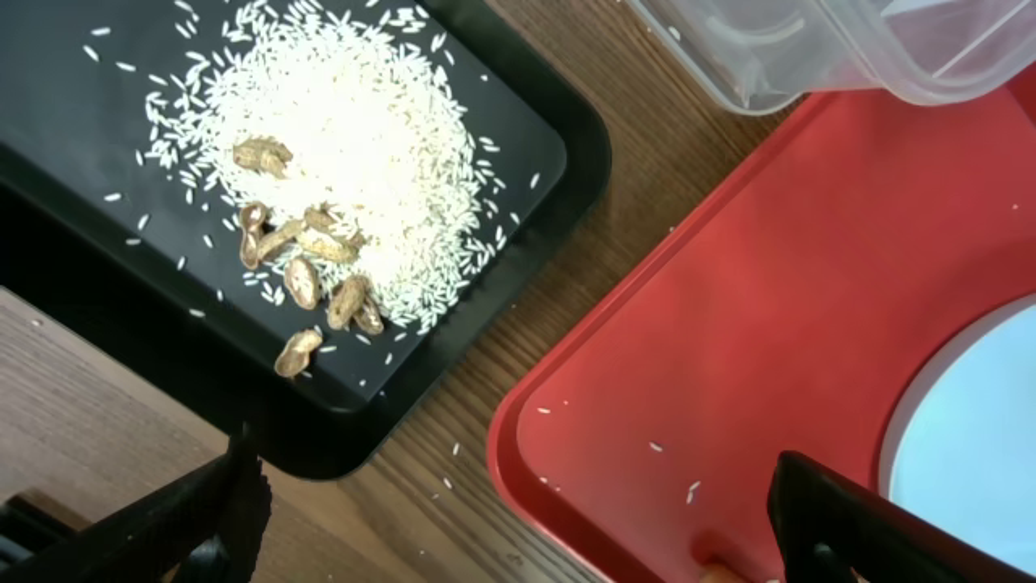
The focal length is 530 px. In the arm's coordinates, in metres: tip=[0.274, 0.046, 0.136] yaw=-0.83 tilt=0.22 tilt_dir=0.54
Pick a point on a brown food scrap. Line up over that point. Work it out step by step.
Brown food scrap: pixel (300, 274)
Where the gripper would land: (503, 303)
Offset right in the image: about -0.087 m
Offset up in the image: about 0.009 m
Image right, in the arm's axes = (cos(yaw), sin(yaw)) = (cos(-0.83), sin(-0.83)) = (0.675, -0.738)
Image up, in the arm's axes = (-sin(yaw), cos(yaw)) = (0.738, 0.675)
Move = offset right * image right + offset up * image up = -0.087 * (0.675, -0.738) + 0.009 * (0.738, 0.675) = (-0.052, 0.070) m
New position = tip + move = (0.274, 0.046) + (-0.052, 0.070) = (0.222, 0.116) m
Length of the move = sqrt((-0.052)^2 + 0.070^2) = 0.087 m
Lined up before the move (within 0.02 m)? 0.087 >= 0.02, so no
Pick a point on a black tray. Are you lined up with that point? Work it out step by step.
Black tray: pixel (117, 293)
Where the gripper would land: (503, 303)
Offset right in the image: about -0.162 m
Offset up in the image: about 0.002 m
Image right, in the arm's axes = (cos(yaw), sin(yaw)) = (cos(-0.83), sin(-0.83)) = (0.675, -0.738)
Image up, in the arm's axes = (-sin(yaw), cos(yaw)) = (0.738, 0.675)
Move = offset right * image right + offset up * image up = -0.162 * (0.675, -0.738) + 0.002 * (0.738, 0.675) = (-0.108, 0.121) m
New position = tip + move = (0.274, 0.046) + (-0.108, 0.121) = (0.166, 0.167) m
Length of the move = sqrt((-0.108)^2 + 0.121^2) = 0.162 m
Lined up (within 0.02 m)? 0.162 >= 0.02, so no
